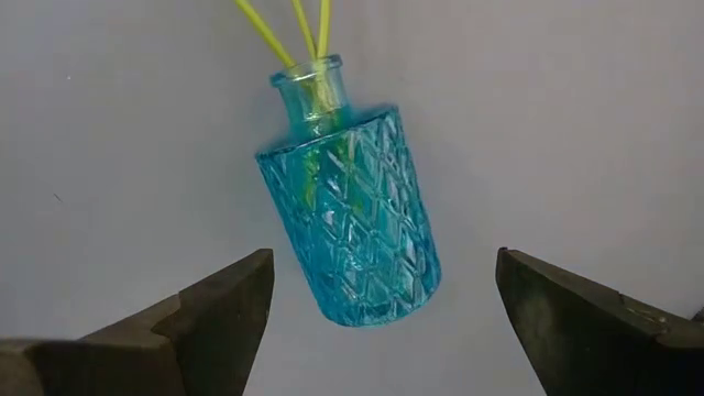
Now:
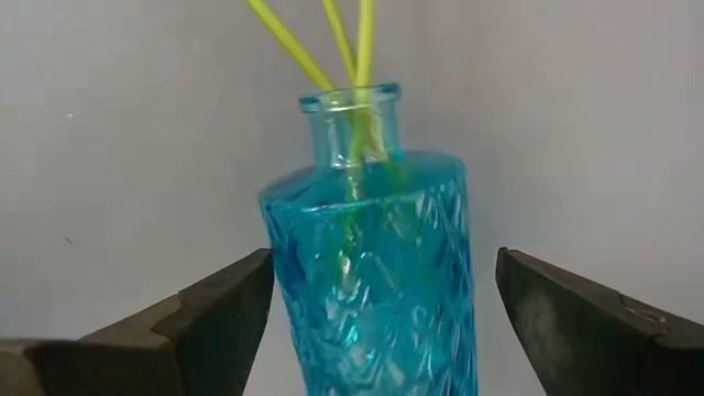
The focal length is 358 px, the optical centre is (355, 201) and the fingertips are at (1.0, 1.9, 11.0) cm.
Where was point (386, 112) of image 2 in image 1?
[335, 77]
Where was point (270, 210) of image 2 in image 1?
[264, 159]
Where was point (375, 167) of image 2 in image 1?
[334, 115]
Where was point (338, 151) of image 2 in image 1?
[306, 109]
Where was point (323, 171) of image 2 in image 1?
[298, 124]
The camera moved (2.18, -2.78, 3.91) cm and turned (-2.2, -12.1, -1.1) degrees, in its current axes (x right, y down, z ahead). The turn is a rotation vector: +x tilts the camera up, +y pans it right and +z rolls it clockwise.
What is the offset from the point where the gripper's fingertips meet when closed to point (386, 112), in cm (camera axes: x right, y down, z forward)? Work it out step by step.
Same point in image 1: (335, 77)
Lens distortion: small
Without the rotation = (335, 77) rotated by (2.2, 12.1, 1.1) degrees = (414, 60)
Shift in y = 60 - 112 = -52 px
Pixels from centre = 60 - 201 = -141 px
Depth = (focal length * move down - pixels from centre * move ahead) / shift = (358 * (-2.78) - (-141) * 3.91) / (-52) = (-995.24 - (-551.31)) / (-52) = -443.93 / (-52) = 8.5 cm
Right of the camera = (x - centre x) * depth / focal length = (386 - 355) * 8.5 / 358 = 0.7 cm
Down from the camera = (y - centre y) * depth / focal length = (112 - 201) * 8.5 / 358 = -2.1 cm
From the fingertips = (right, down, depth) - fingertips = (0.7, -2.1, 8.5) - (1.0, 1.9, 11.0) = (-0.3, -4.0, -2.5) cm
If I closed now, would that point be between the fingertips? no
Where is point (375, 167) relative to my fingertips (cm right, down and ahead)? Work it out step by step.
Same point in image 1: (334, 115)
Lens distortion: small
Without the rotation = (334, 115) rotated by (2.2, 12.1, 1.1) degrees = (412, 100)
Shift in y = 100 - 167 = -67 px
Pixels from centre = 100 - 201 = -101 px
Depth = (focal length * move down - pixels from centre * move ahead) / shift = (358 * (-2.78) - (-101) * 3.91) / (-67) = (-995.24 - (-394.91)) / (-67) = -600.33 / (-67) = 9.0 cm
Right of the camera = (x - centre x) * depth / focal length = (375 - 355) * 9.0 / 358 = 0.5 cm
Down from the camera = (y - centre y) * depth / focal length = (167 - 201) * 9.0 / 358 = -0.9 cm
From the fingertips = (right, down, depth) - fingertips = (0.5, -0.9, 9.0) - (1.0, 1.9, 11.0) = (-0.5, -2.8, -2.0) cm
If I closed now, would that point be between the fingertips? no
